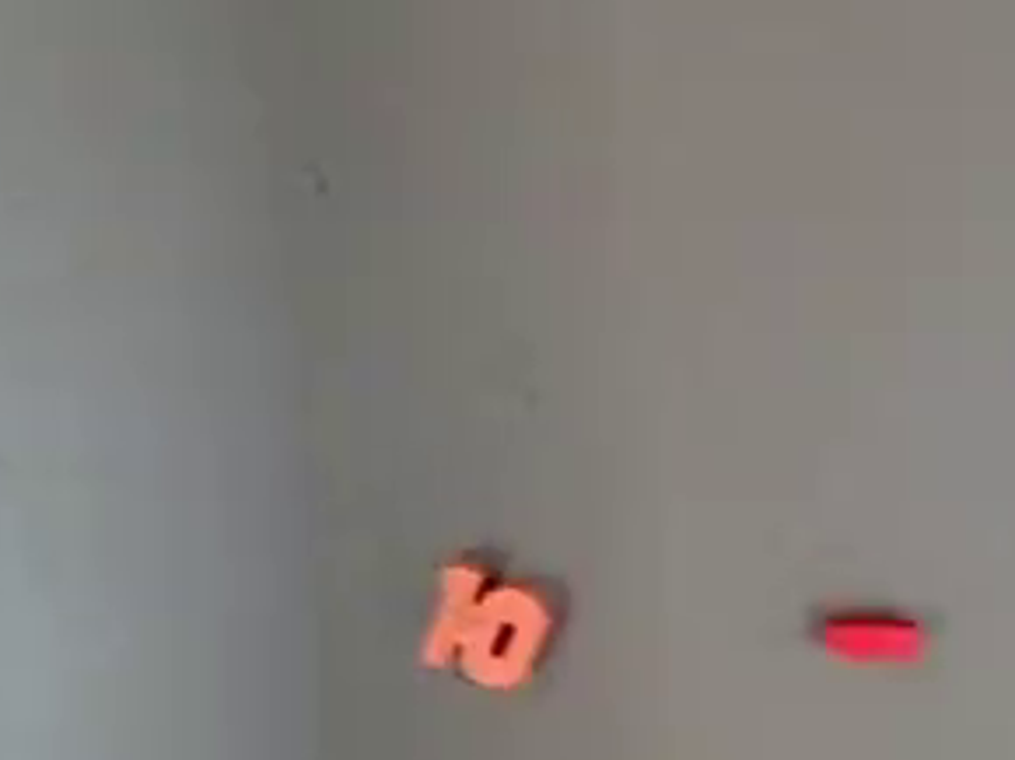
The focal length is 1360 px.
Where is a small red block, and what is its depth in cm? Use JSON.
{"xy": [876, 639], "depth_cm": 45.7}
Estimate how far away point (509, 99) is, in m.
0.44
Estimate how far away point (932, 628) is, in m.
0.47
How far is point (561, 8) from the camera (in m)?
0.43
